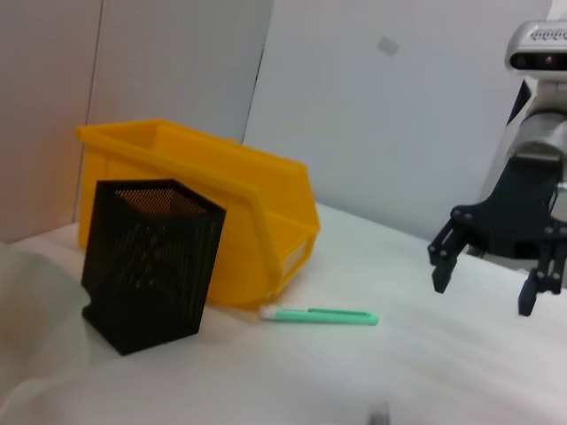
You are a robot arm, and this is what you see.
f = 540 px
A grasp on the pen holder located at x=154, y=236 requires a jaw opening of about 9.5 centimeters.
Along its longest axis, the pen holder located at x=154, y=236 measures 13.7 centimeters.
The direct distance between the pen holder located at x=154, y=236 and the yellow trash can located at x=262, y=274 works out to 12.8 centimeters.
The camera sees the yellow trash can located at x=262, y=274 at a depth of 46.9 centimeters.
